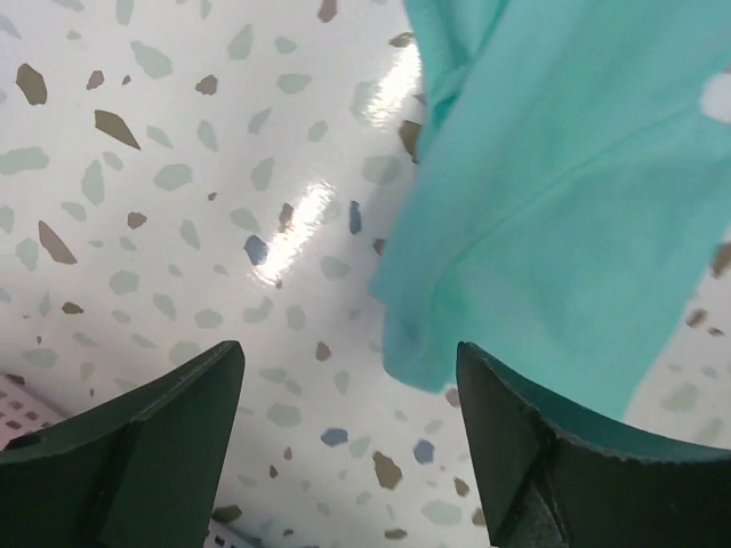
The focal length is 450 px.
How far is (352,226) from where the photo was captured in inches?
8.70

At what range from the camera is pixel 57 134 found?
0.728 ft

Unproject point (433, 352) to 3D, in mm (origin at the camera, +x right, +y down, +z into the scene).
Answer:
(28, 35, 210)

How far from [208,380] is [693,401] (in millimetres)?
242

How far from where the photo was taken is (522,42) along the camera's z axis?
0.623ft

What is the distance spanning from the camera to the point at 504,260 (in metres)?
0.219

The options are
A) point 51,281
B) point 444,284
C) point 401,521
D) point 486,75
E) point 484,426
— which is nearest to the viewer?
point 484,426

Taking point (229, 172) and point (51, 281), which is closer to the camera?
point (229, 172)

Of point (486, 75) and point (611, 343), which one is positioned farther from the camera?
point (611, 343)

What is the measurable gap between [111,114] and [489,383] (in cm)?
21.8

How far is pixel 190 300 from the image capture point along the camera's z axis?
0.239 m

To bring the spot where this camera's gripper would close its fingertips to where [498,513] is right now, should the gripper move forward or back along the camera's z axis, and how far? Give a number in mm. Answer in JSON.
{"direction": "back", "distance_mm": 46}

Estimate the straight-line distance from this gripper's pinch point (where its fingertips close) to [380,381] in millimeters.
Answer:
100

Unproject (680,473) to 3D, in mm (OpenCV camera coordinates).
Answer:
(31, 20, 44)

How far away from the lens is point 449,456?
0.823 ft

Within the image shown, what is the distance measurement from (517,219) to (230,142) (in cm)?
14.4

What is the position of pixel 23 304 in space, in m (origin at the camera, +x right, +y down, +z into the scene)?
(-0.198, 0.015, 0.249)

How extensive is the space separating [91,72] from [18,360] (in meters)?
0.171

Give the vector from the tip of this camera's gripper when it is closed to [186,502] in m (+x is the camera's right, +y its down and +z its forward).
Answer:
(-0.035, 0.028, -0.047)

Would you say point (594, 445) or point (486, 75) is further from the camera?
point (486, 75)

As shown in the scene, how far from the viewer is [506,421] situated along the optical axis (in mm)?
97

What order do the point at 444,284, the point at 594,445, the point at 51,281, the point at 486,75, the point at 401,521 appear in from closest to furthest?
1. the point at 594,445
2. the point at 486,75
3. the point at 444,284
4. the point at 51,281
5. the point at 401,521

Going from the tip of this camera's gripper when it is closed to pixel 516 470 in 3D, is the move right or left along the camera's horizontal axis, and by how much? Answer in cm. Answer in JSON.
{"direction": "right", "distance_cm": 3.8}

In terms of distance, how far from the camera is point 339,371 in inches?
9.55

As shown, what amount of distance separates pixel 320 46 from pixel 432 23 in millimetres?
51

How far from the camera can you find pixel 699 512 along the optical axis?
0.046 metres

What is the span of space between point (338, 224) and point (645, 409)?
18.8cm
